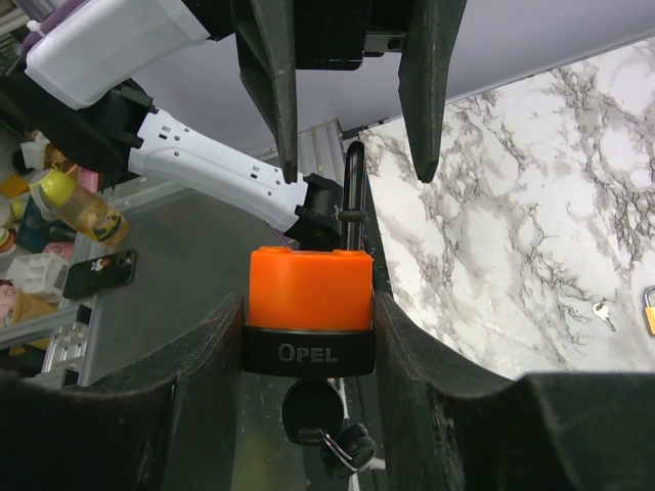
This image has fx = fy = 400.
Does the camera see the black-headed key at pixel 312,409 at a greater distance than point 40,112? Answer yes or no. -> no
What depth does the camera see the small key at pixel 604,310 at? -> about 46.0cm
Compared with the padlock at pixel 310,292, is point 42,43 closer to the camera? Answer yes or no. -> no
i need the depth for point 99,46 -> about 31.3cm
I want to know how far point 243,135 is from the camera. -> about 75.9cm
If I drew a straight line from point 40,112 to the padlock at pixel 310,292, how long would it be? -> about 36.7cm
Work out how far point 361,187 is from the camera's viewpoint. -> about 14.5cm
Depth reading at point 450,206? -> about 59.4cm
